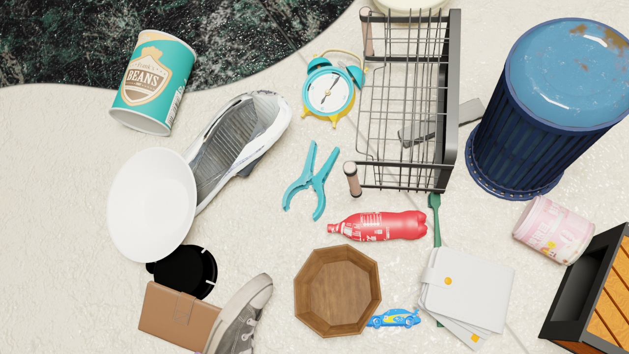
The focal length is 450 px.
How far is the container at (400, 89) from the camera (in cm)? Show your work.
Opposite edges: (414, 15), (407, 190)
Actual size across the view ≈ 23.9 cm
Size in pixels = √((414 - 407)² + (190 - 15)²) = 175 px
Depth = focal length · actual size / size in pixels = 450 · 23.9 / 175 = 61.5 cm
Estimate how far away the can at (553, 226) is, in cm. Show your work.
Opposite edges: (522, 213), (586, 248)
Actual size across the view ≈ 9.6 cm
Size in pixels = √((586 - 522)² + (248 - 213)²) = 73 px
Depth = focal length · actual size / size in pixels = 450 · 9.6 / 73 = 59.2 cm
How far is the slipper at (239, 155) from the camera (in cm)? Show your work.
Opposite edges: (287, 102), (195, 215)
Actual size across the view ≈ 23.0 cm
Size in pixels = √((287 - 195)² + (215 - 102)²) = 146 px
Depth = focal length · actual size / size in pixels = 450 · 23.0 / 146 = 70.9 cm
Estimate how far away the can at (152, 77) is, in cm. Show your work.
Opposite edges: (170, 34), (136, 130)
Actual size across the view ≈ 17.0 cm
Size in pixels = √((170 - 136)² + (130 - 34)²) = 102 px
Depth = focal length · actual size / size in pixels = 450 · 17.0 / 102 = 75.0 cm
